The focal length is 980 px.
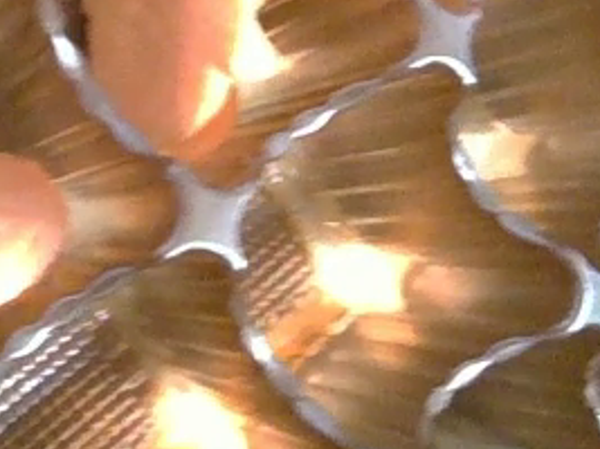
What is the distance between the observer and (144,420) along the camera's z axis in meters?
0.16

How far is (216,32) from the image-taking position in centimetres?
12.5

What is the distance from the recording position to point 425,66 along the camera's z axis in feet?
0.46

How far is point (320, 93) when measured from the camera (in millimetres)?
143

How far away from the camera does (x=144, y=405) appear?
0.511 ft

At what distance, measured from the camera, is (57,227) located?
0.12 meters

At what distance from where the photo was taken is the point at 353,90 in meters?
0.14

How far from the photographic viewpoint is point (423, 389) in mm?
151

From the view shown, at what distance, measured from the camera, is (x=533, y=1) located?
6.59 inches

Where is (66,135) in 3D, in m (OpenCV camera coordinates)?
(-0.030, -0.012, 0.125)
